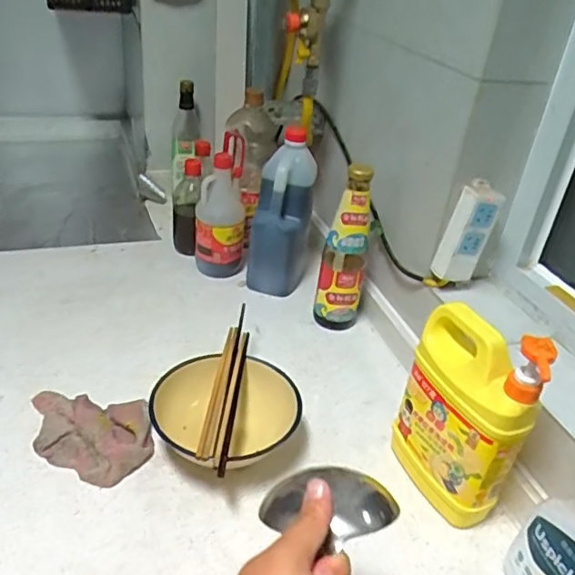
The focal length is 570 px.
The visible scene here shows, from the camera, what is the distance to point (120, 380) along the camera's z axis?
0.82 metres

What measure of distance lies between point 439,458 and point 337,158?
67.8 cm

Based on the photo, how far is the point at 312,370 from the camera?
86.1cm

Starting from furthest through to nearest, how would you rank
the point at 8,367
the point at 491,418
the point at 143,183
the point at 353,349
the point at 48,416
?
the point at 143,183, the point at 353,349, the point at 8,367, the point at 48,416, the point at 491,418

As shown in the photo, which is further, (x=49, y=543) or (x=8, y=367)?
(x=8, y=367)

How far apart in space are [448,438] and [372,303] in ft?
1.33

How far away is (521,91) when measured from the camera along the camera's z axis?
0.71 meters

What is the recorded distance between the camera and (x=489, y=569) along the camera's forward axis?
614 millimetres

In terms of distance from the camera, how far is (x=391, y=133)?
42.24 inches

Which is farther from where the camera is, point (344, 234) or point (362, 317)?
point (362, 317)

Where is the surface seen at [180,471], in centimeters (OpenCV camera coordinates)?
(-12.7, 21.9, 67.2)

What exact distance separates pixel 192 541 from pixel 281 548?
1.092 feet

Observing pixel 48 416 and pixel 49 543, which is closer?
pixel 49 543

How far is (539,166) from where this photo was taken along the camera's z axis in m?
0.74

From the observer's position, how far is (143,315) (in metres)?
0.94

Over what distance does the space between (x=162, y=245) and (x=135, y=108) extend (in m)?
0.79

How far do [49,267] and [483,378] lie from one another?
0.87m

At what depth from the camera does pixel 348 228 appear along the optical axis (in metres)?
0.85

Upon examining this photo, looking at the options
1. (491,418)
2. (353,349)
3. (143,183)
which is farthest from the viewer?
(143,183)

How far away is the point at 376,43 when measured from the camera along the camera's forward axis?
1.04m

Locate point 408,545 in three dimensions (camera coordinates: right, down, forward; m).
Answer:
(0.132, 0.280, 0.614)

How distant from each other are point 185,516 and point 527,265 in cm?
56.4

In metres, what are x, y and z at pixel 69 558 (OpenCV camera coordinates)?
(-0.221, 0.274, 0.573)
